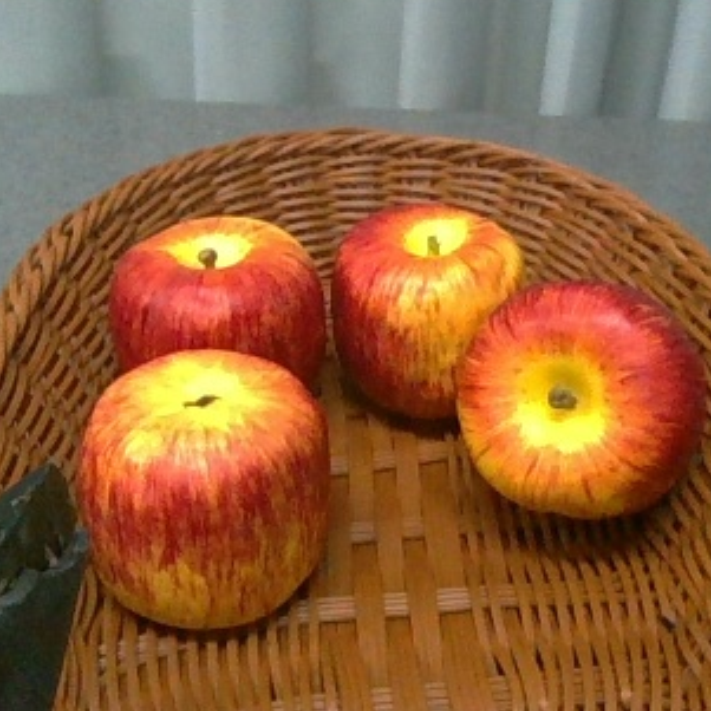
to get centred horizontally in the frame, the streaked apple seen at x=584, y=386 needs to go left.
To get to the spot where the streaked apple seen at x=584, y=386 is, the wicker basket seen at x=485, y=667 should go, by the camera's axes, 2.8 cm right, 7.4 cm up and 0.9 cm forward.
